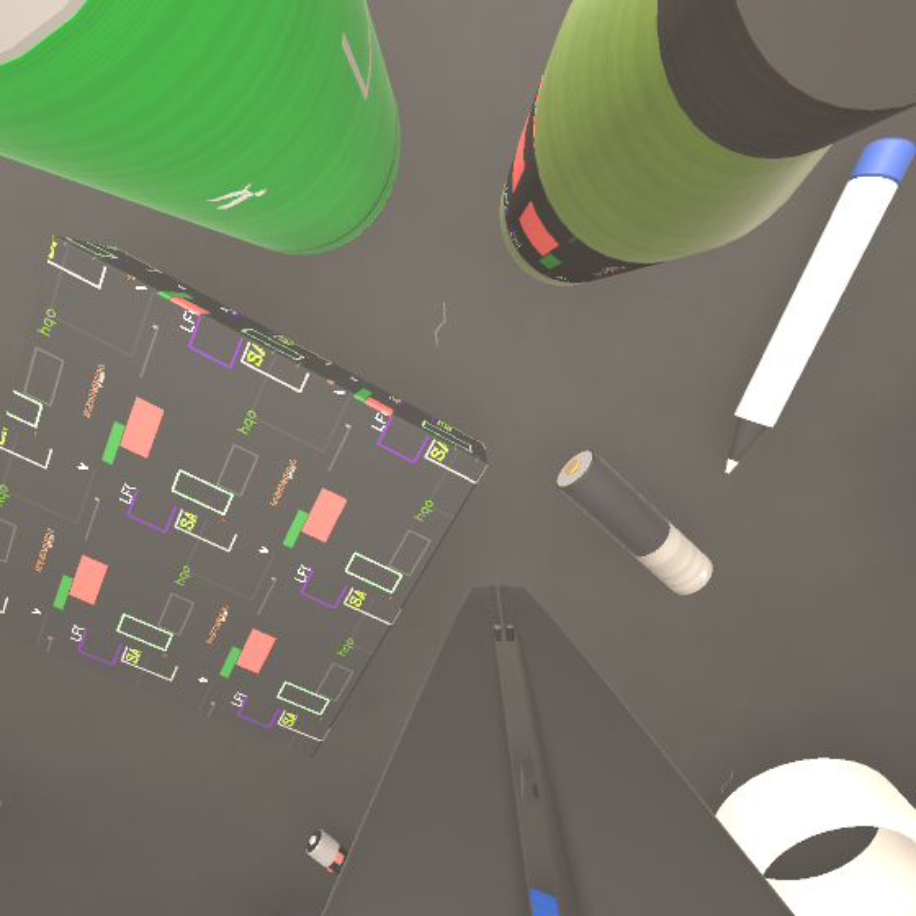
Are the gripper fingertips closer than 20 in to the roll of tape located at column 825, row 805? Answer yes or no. yes
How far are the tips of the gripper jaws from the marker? 5.4 in
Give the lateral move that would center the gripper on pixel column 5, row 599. left 6.6 in
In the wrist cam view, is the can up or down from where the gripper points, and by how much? up 3.6 in
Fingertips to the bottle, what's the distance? 3.9 in
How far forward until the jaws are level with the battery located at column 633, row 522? 1.8 in
